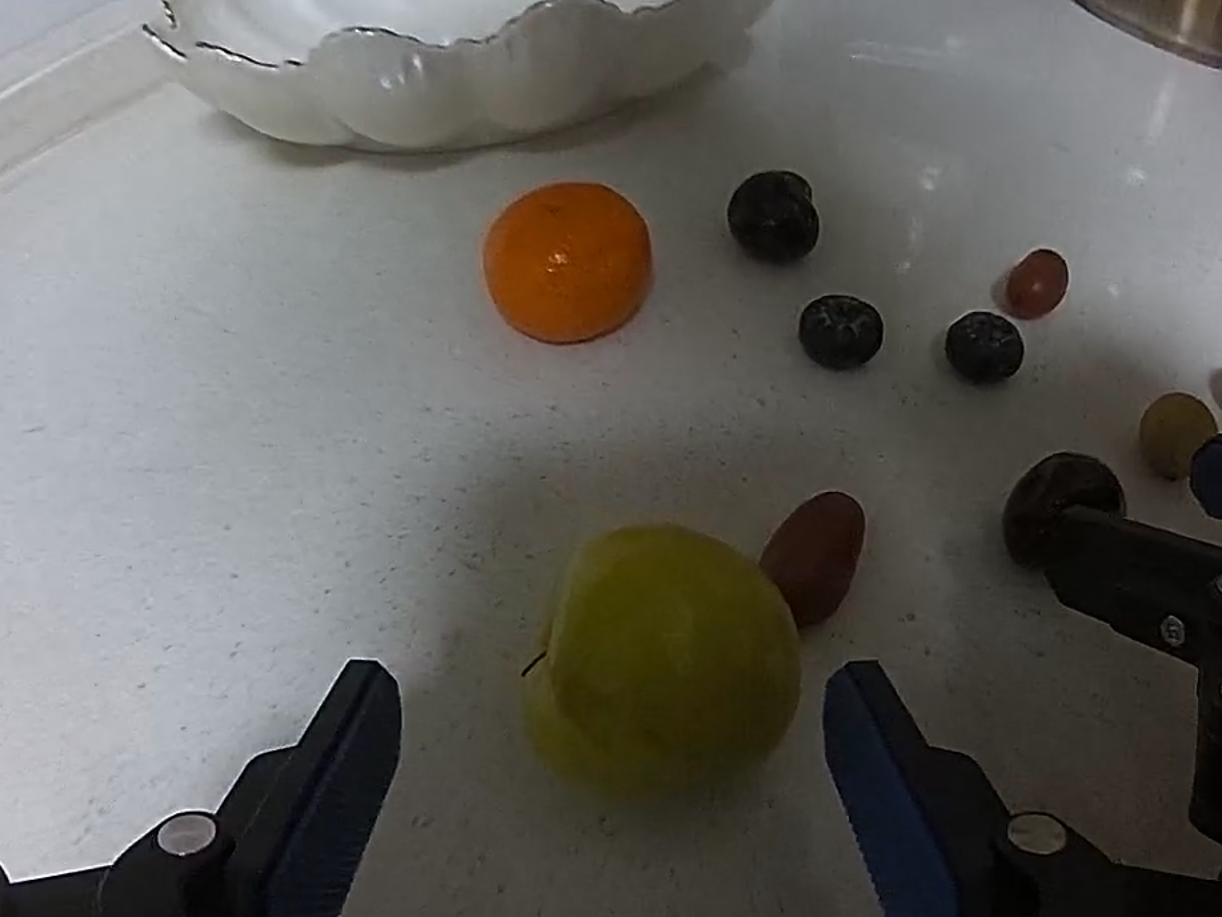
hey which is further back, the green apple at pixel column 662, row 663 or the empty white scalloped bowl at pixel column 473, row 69 empty white scalloped bowl
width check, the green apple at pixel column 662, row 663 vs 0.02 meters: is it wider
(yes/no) Yes.
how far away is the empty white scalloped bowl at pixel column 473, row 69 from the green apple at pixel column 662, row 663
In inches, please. 7.7
